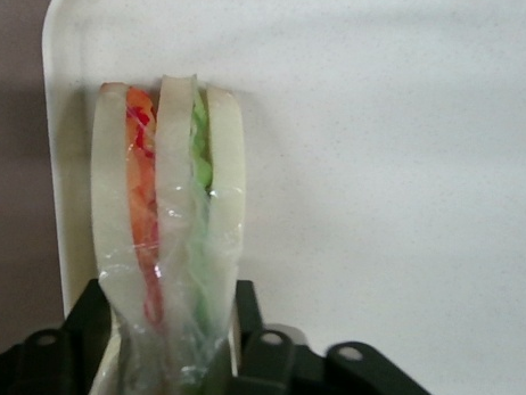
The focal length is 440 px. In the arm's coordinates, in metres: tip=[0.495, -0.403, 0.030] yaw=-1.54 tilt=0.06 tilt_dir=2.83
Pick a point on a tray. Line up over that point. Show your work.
Tray: at (399, 79)
Going straight down, the gripper lands at: (173, 300)
Error right in the picture ≈ 0.086 m
Error up in the picture ≈ 0.079 m
Picture right, in the arm's axes = (cos(yaw), sin(yaw)) = (cos(-1.54), sin(-1.54)) = (0.031, -1.000)
Picture up, in the arm's axes = (-sin(yaw), cos(yaw)) = (1.000, 0.031)
Move = error right × picture right + error up × picture up = 0.086 × (0.031, -1.000) + 0.079 × (1.000, 0.031) = (0.082, -0.084) m
Goal = tip + move = (0.495, -0.403) + (0.082, -0.084) = (0.577, -0.487) m
Length of the move = √(0.082² + (-0.084)²) = 0.117 m
Lined up already (within 0.02 m)? 0.117 ≥ 0.02, so no
